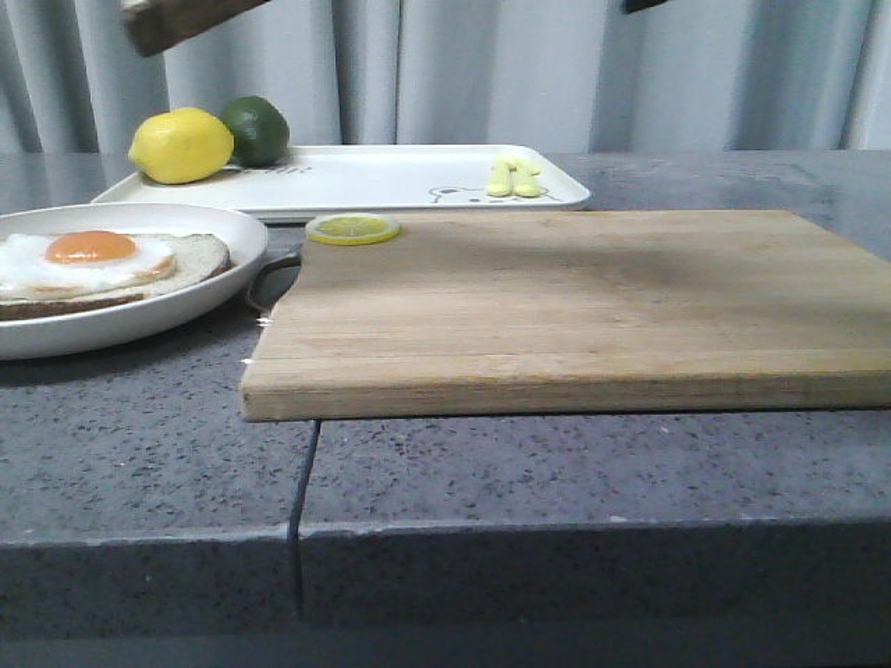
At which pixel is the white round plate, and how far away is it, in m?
(68, 330), 0.275 m
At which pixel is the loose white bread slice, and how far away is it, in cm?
(152, 32), 23.9 cm
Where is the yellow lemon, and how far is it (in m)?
(190, 144), 0.590 m
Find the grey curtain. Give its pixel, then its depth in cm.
(586, 74), 77.5 cm
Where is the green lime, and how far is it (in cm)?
(262, 135), 65.2 cm
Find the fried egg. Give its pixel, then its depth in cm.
(82, 262), 33.9 cm
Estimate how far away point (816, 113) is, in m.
0.791
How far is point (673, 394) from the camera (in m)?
0.259
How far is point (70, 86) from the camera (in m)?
0.843
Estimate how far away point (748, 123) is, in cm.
89.1
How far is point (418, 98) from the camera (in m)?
0.771
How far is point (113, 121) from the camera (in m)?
0.783
